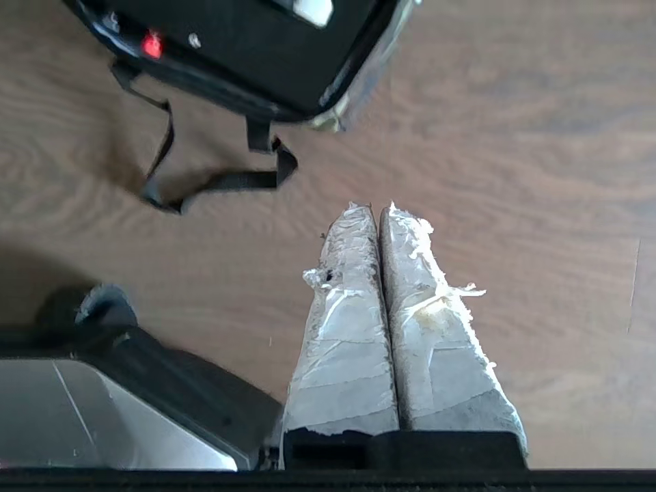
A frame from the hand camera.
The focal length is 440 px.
distance from camera to the strap located at (213, 184)? A rough figure will do.
=> 57 centimeters
What's the distance from my viewpoint to the case located at (240, 41)? A rough figure will do.
=> 40 centimeters
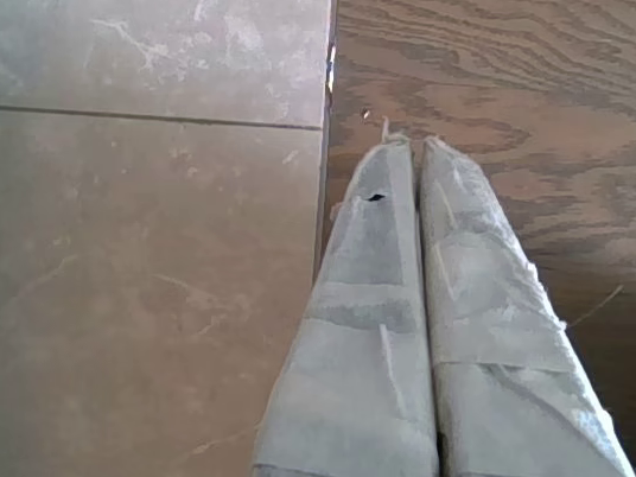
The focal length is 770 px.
distance from camera to pixel (64, 245)? A rough figure will do.
=> 59 centimeters
What's the distance from my viewpoint to pixel (75, 27)? A rough figure will do.
=> 58 centimeters
